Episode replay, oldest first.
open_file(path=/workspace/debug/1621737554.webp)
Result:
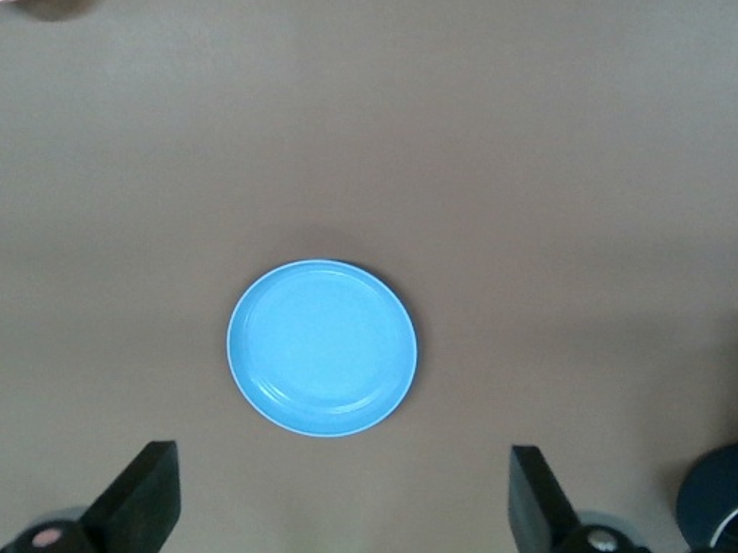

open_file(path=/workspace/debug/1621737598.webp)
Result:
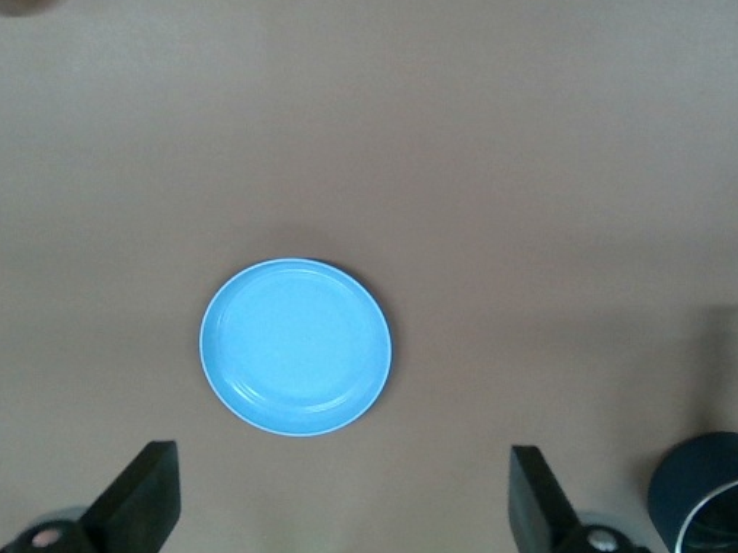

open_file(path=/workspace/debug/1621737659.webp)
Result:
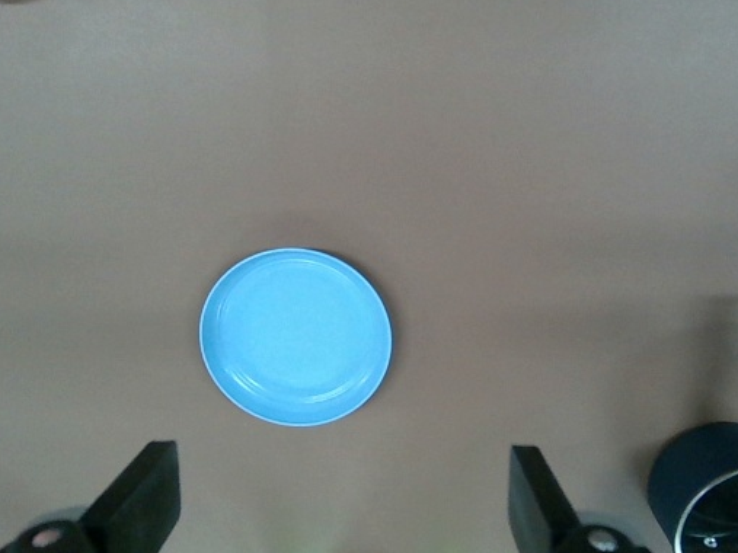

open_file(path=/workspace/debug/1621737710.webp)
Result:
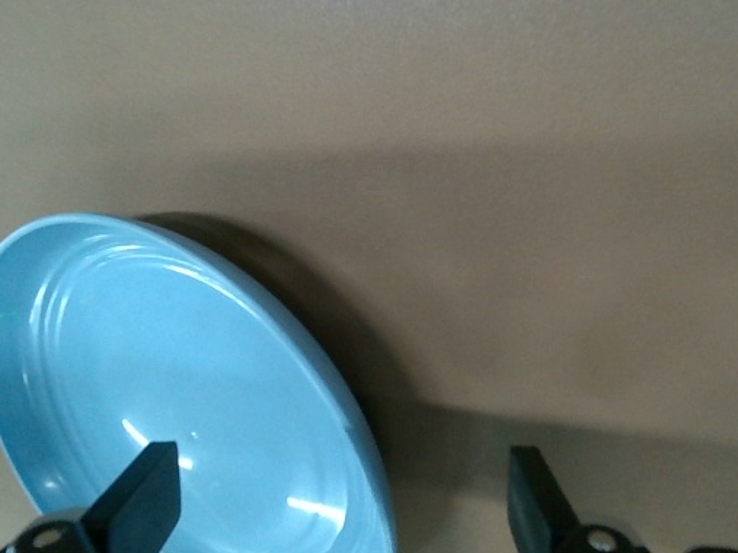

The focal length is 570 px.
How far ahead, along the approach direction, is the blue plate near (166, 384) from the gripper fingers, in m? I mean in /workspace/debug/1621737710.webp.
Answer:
0.064
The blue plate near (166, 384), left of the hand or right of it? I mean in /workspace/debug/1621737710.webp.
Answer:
left
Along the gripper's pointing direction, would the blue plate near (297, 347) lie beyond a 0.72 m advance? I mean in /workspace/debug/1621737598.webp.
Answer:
no
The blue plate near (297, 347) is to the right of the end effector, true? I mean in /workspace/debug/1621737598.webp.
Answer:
no
